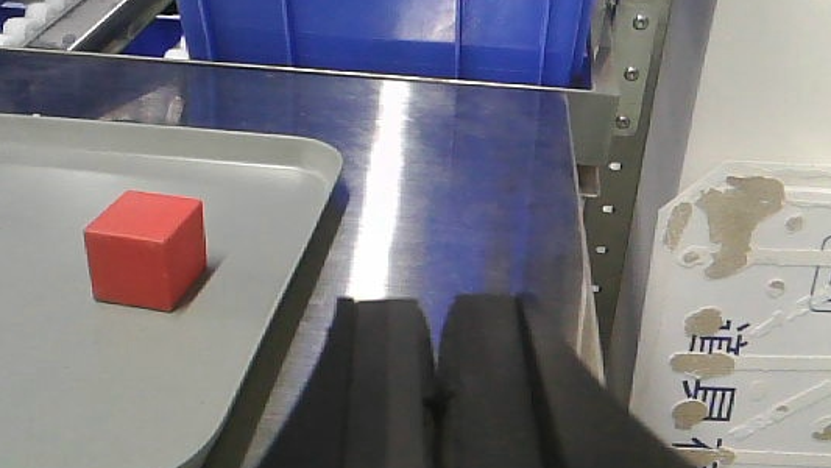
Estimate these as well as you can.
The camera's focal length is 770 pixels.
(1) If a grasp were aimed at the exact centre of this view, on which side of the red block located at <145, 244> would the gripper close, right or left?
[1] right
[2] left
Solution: 1
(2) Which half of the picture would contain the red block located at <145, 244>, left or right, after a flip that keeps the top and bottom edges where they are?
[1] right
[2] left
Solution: 1
